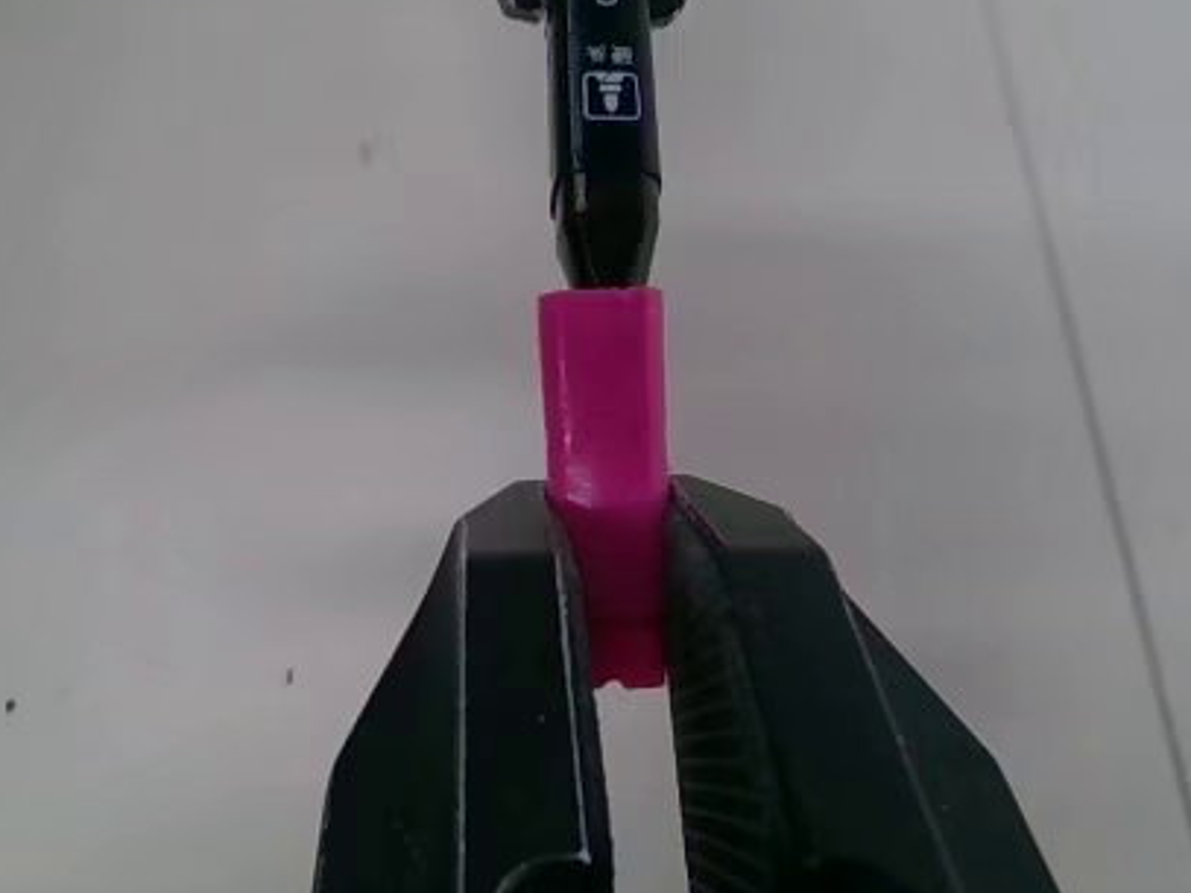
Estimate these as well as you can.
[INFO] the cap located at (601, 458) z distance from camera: 9.5 cm
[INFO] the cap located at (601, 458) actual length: 3.2 cm
